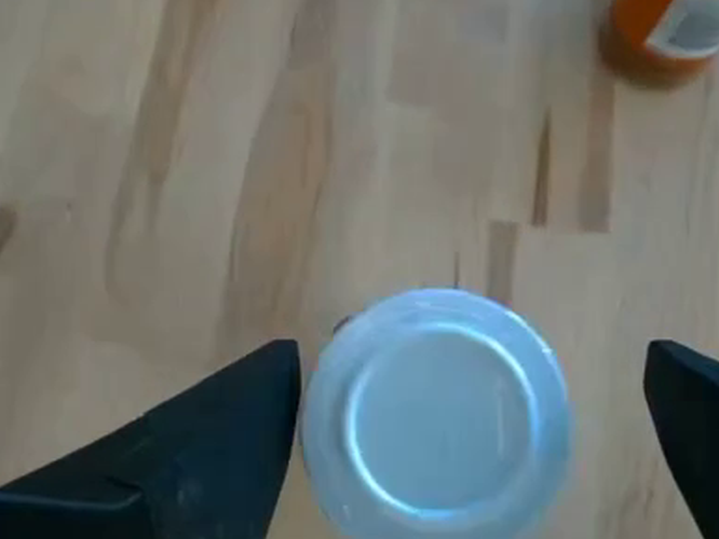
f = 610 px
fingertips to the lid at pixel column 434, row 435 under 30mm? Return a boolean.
True
